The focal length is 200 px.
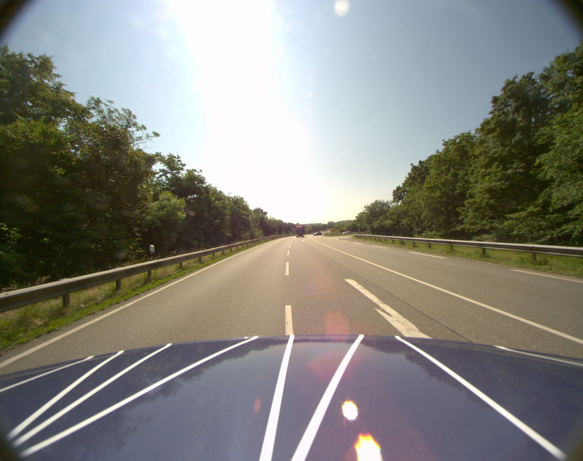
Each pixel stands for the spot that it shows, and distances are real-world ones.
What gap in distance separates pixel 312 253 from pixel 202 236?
557 inches

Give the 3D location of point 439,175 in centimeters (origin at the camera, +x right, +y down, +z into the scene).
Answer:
(2054, -797, 2867)

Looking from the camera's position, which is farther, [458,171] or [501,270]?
[458,171]

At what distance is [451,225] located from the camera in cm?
2975

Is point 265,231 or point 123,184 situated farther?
point 265,231

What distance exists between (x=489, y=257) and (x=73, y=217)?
17636 millimetres

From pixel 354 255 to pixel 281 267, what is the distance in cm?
569

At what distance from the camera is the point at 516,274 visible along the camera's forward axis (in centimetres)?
681

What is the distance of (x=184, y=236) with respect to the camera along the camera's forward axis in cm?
1617

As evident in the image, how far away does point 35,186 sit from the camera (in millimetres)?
8421

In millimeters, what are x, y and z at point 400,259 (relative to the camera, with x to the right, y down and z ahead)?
(5744, 1410, 10867)

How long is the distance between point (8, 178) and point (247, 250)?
43.5ft

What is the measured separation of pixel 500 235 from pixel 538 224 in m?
4.85

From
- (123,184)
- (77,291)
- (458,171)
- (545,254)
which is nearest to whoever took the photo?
(77,291)

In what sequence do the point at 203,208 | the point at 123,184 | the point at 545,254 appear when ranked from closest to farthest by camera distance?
1. the point at 545,254
2. the point at 123,184
3. the point at 203,208

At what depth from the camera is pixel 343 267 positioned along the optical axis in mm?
8944

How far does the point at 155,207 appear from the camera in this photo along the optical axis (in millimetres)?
13197

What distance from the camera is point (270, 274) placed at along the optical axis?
26.4 ft

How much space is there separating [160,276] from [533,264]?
13.6 meters

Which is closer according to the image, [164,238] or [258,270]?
[258,270]

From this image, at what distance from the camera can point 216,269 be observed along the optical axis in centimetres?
938

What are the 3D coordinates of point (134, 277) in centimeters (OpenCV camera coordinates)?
(-456, 129, 590)

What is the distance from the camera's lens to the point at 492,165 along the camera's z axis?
16806 mm
